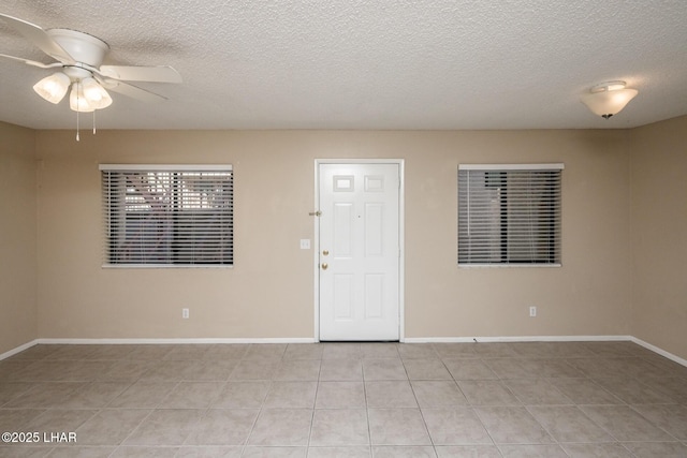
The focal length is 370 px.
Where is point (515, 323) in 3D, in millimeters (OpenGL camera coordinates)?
(1950, -1069, -4145)

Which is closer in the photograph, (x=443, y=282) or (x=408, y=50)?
(x=408, y=50)

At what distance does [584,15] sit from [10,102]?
4202mm

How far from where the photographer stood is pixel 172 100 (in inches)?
121

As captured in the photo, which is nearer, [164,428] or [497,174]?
[164,428]

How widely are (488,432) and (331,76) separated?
263cm

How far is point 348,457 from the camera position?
218 centimetres

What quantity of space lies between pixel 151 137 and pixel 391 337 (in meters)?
3.51

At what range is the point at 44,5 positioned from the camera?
66.1 inches

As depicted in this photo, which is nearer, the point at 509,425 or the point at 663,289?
the point at 509,425

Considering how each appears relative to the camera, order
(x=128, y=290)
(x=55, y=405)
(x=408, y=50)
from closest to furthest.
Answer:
(x=408, y=50), (x=55, y=405), (x=128, y=290)

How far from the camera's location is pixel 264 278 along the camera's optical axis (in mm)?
4121

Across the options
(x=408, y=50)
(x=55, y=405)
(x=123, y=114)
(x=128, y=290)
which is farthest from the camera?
(x=128, y=290)

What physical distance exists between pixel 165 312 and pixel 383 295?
2.46 metres

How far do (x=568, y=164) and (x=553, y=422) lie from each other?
111 inches

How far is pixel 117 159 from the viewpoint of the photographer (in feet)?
13.5

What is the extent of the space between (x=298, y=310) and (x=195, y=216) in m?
1.57

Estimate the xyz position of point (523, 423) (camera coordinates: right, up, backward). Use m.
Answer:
(1.24, -1.34, -2.53)

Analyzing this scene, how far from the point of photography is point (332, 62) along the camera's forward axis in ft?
7.58

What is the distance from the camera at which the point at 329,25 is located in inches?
73.4

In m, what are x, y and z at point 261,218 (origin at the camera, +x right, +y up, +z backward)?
(-0.92, 0.12, -4.11)

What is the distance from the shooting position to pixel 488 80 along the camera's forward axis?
8.64 feet

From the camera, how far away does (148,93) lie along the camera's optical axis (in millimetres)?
2219
